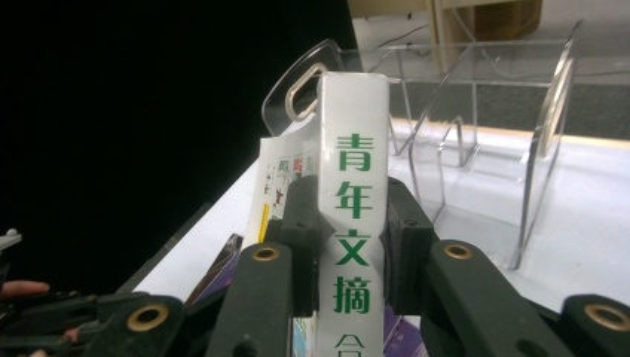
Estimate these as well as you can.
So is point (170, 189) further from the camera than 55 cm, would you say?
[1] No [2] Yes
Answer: [2]
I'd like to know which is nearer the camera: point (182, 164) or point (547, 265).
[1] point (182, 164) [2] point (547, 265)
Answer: [2]
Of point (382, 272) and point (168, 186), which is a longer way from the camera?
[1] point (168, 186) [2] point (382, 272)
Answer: [1]
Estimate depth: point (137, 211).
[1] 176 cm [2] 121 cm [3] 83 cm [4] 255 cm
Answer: [2]
